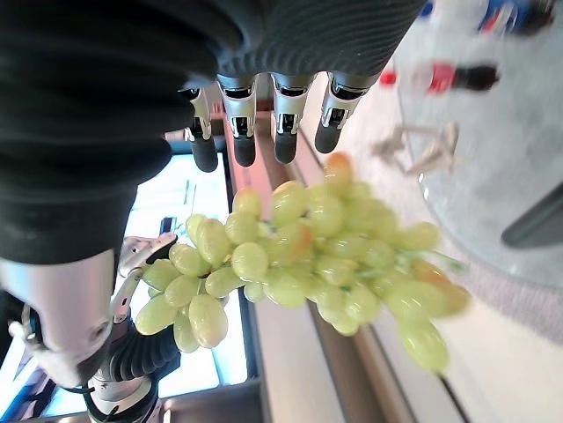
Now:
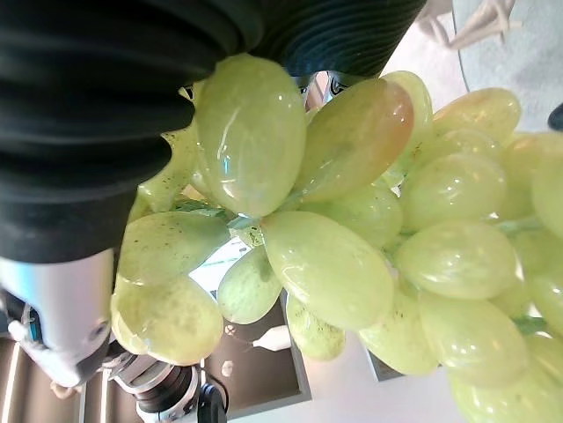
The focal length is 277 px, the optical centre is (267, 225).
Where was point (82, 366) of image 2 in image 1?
on the gripper
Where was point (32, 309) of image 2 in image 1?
on the gripper
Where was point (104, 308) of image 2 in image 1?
on the gripper
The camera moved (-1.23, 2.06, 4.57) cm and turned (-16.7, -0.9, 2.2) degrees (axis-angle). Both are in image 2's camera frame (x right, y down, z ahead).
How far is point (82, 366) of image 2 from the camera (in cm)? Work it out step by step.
Match in image 1: it moves with the camera, so can't triangulate
Estimated depth ≈ 7.1 cm
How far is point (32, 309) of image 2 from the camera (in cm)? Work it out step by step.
Match in image 1: it moves with the camera, so can't triangulate
Estimated depth ≈ 5.6 cm
